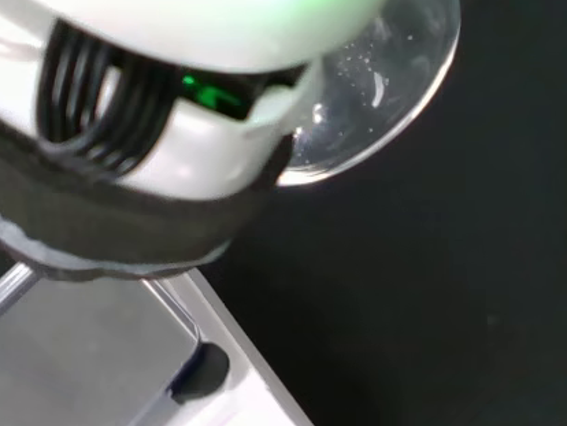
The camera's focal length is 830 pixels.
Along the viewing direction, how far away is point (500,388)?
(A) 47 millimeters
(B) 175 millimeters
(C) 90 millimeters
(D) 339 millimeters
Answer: D
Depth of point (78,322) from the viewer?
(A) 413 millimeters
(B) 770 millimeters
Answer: A
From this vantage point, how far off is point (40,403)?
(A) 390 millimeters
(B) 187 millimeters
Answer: A
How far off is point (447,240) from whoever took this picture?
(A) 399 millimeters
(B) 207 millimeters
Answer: A
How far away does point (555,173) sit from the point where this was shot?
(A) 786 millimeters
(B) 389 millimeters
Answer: B
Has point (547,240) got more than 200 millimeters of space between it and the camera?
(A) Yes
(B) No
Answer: A
